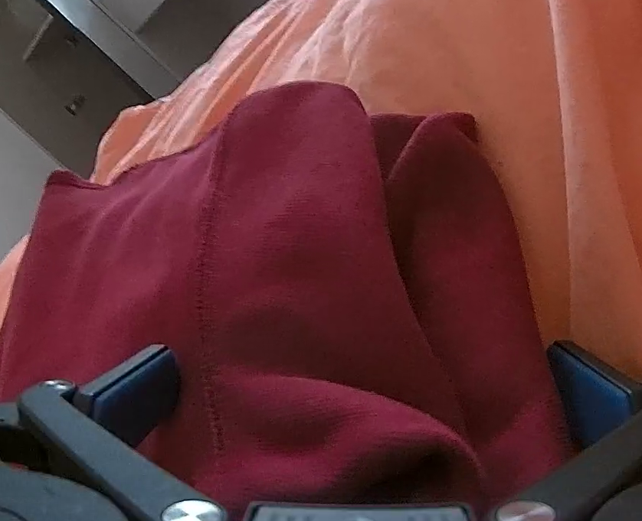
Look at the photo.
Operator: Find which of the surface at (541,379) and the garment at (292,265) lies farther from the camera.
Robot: The garment at (292,265)
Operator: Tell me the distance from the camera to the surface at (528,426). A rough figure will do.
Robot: 11 centimeters
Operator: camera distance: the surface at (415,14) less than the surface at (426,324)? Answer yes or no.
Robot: No
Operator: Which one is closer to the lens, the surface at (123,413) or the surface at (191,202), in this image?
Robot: The surface at (123,413)
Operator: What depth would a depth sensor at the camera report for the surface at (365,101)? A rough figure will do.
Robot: 24 centimeters
